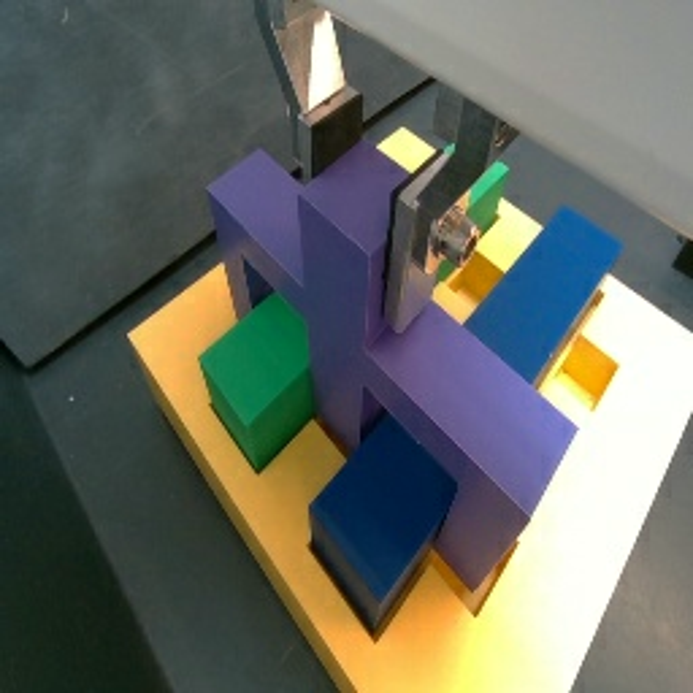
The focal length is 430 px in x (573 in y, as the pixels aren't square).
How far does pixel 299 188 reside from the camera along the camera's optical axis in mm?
184

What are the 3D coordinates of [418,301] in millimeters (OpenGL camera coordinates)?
(26, 12, -138)

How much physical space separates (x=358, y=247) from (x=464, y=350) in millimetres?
51

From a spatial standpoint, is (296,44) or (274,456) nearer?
(296,44)

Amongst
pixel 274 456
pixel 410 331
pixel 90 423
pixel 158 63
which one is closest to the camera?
pixel 410 331

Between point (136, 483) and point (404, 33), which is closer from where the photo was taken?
point (404, 33)

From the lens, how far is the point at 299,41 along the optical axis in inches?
4.69

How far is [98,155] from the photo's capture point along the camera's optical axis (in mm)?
294

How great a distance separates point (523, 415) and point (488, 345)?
0.208ft

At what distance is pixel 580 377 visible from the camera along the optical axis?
0.808 feet

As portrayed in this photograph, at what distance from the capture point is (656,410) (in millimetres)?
211

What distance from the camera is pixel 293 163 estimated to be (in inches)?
14.77

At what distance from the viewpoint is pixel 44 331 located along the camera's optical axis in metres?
0.279

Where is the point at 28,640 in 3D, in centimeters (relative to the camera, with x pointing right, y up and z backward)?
(-10.8, -7.6, -14.6)

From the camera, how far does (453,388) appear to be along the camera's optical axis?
0.139 metres

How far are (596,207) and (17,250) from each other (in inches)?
17.78

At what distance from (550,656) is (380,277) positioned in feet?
0.419

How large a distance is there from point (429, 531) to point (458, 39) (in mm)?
123

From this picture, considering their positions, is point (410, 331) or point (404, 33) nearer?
point (404, 33)

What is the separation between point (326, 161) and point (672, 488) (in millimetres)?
256

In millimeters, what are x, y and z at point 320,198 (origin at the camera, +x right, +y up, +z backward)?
(-5, 34, -128)

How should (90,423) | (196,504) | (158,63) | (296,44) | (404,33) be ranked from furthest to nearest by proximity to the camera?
(158,63) > (90,423) > (196,504) > (296,44) > (404,33)

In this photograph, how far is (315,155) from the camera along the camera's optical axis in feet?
0.428
